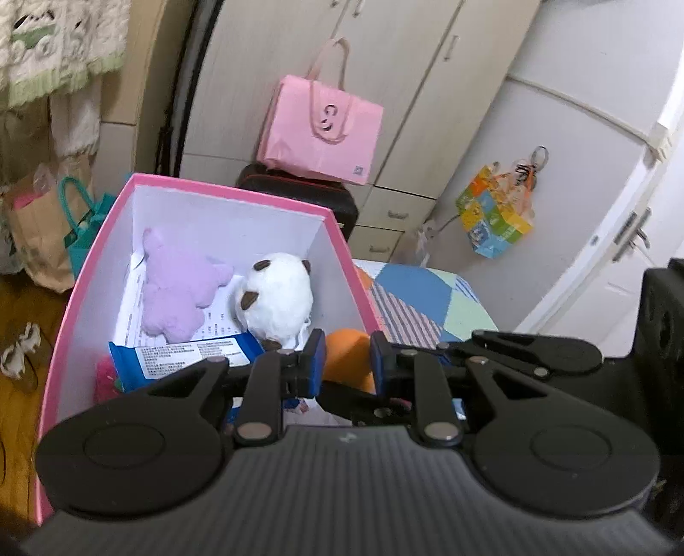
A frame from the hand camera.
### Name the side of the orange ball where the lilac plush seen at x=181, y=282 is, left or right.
Left

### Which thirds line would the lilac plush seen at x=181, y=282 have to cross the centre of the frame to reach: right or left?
Right

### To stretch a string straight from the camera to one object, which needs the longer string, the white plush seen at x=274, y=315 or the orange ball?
The white plush

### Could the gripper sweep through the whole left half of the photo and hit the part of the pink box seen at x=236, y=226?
Yes

